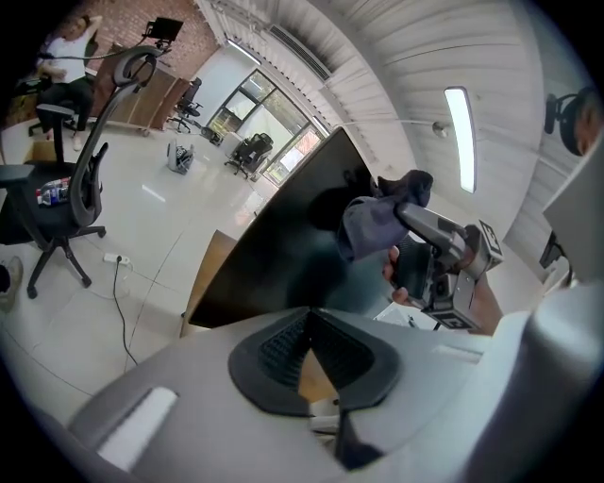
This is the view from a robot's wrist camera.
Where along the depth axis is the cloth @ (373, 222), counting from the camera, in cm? 14.7 centimetres
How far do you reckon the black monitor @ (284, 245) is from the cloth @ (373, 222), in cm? 10.4 centimetres
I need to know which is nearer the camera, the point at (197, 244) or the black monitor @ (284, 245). the black monitor @ (284, 245)
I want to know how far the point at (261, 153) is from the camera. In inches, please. 112.2 inches
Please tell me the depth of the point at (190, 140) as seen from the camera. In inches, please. 88.7 inches
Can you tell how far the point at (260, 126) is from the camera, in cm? 377.3 centimetres
